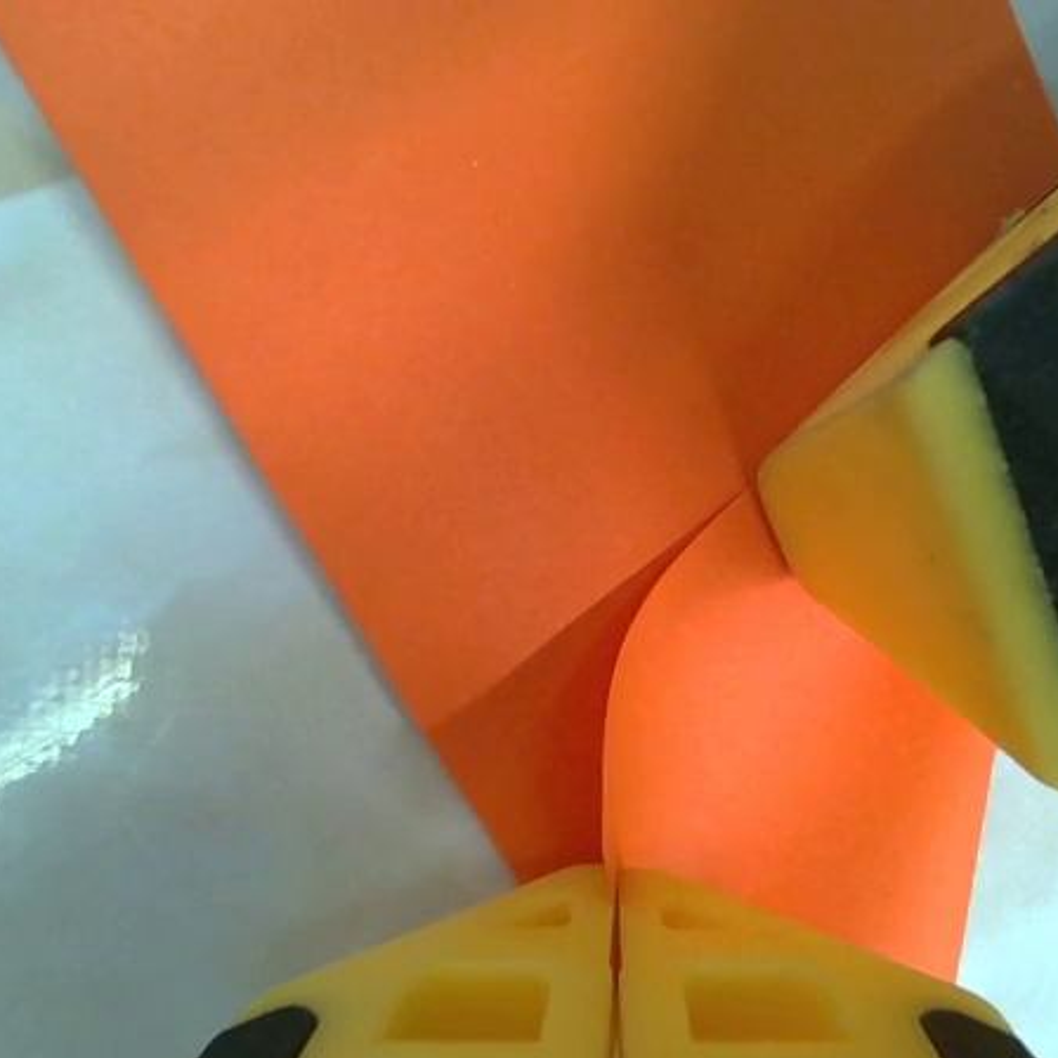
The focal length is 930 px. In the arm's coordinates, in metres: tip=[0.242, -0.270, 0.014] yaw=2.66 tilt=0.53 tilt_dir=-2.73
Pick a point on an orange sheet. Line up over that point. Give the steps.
Orange sheet: pixel (782, 768)
Spot straight below the gripper: (615, 907)
Offset right in the image: about 0.017 m
Offset up in the image: about 0.015 m
Image right, in the arm's axes = (cos(yaw), sin(yaw)) = (cos(2.66), sin(2.66)) = (-0.886, 0.463)
Image up, in the arm's axes = (-sin(yaw), cos(yaw)) = (-0.463, -0.886)
Move = offset right * image right + offset up * image up = 0.017 * (-0.886, 0.463) + 0.015 * (-0.463, -0.886) = (-0.022, -0.005) m
Goal = tip + move = (0.242, -0.270) + (-0.022, -0.005) = (0.220, -0.275) m
Length of the move = sqrt((-0.022)^2 + (-0.005)^2) = 0.023 m
Lined up to begin with (within 0.02 m)? 0.023 >= 0.02, so no
